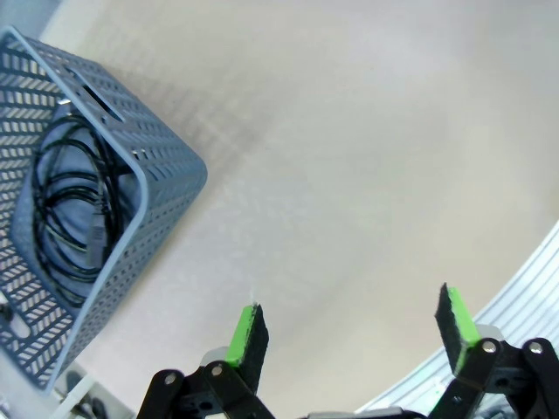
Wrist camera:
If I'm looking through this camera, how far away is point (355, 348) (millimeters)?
308

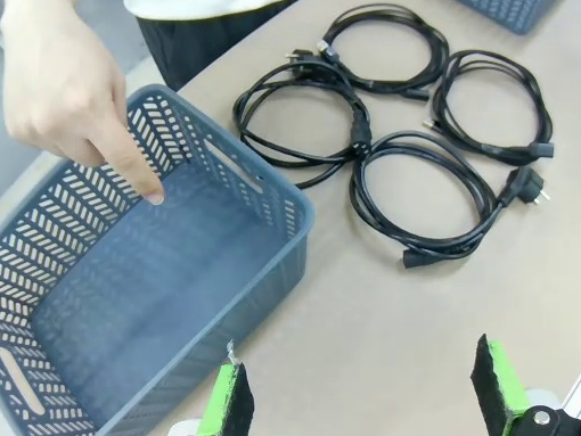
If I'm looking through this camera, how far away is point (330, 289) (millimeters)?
407

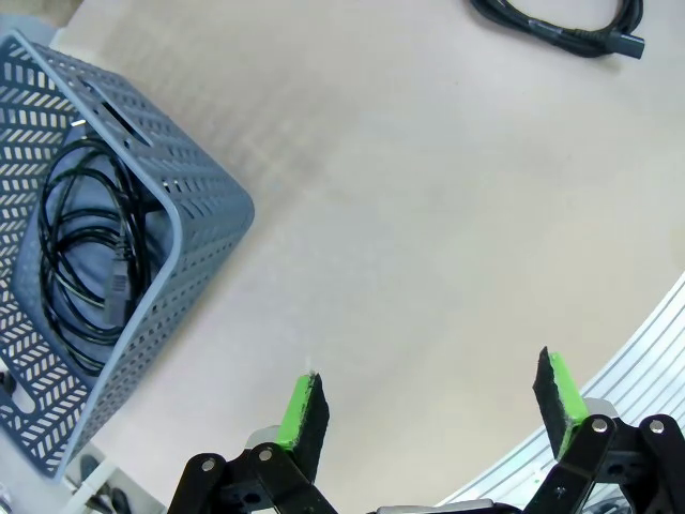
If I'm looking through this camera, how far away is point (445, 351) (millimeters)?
291

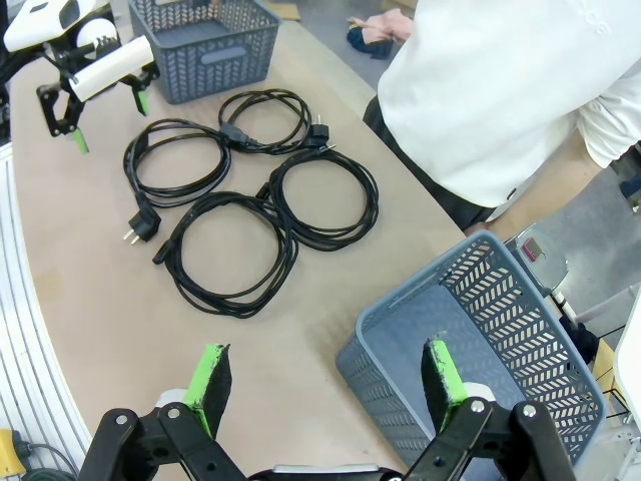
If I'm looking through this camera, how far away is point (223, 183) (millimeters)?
506

